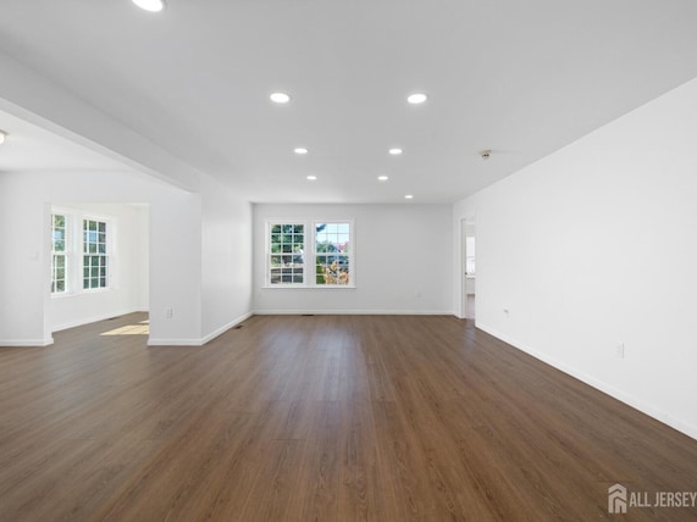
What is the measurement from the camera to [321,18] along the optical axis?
1.78m

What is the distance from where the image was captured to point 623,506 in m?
1.78

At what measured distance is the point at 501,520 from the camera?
1675mm

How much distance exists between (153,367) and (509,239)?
505cm

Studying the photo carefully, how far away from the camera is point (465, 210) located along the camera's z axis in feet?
23.1

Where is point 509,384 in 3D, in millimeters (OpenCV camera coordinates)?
(1618, 1246, 3484)

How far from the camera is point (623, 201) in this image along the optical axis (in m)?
3.05

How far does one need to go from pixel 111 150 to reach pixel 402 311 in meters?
6.21

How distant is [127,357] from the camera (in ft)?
14.5

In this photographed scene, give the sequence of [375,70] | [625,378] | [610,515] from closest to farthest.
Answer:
[610,515] → [375,70] → [625,378]

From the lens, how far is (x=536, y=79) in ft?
7.84

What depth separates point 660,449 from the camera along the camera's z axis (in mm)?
2295

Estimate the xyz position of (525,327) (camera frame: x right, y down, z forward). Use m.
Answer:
(2.39, 0.90, 4.68)

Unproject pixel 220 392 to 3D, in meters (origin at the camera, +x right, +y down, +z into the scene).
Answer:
(-1.22, 1.25, 3.29)

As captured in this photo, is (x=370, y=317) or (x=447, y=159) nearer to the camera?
(x=447, y=159)

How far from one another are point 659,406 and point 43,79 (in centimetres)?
511

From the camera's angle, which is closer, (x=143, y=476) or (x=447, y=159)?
(x=143, y=476)

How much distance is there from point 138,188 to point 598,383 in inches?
241

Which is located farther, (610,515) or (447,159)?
(447,159)

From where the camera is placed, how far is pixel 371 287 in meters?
7.90

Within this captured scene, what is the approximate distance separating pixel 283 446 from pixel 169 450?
754mm

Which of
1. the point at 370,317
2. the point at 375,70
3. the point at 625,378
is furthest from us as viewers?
the point at 370,317

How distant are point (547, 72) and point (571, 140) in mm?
1681
